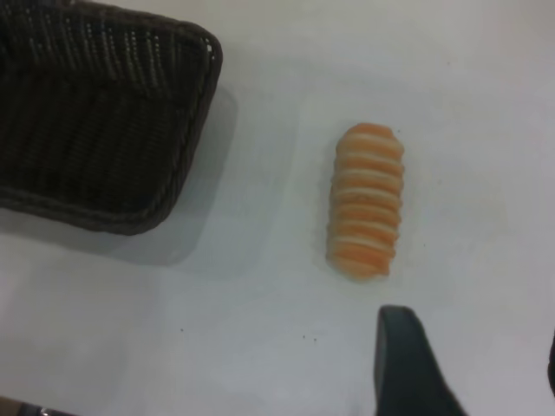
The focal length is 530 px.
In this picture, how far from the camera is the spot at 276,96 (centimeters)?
About 55.5 centimeters from the camera.

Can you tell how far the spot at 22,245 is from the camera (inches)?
It's about 19.8 inches away.

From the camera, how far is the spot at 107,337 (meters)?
It's roughly 0.466 meters from the lens.

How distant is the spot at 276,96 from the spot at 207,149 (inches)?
I get 3.7 inches.

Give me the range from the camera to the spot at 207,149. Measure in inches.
I'd say 21.0 inches.

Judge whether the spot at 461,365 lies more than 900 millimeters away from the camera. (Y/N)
N

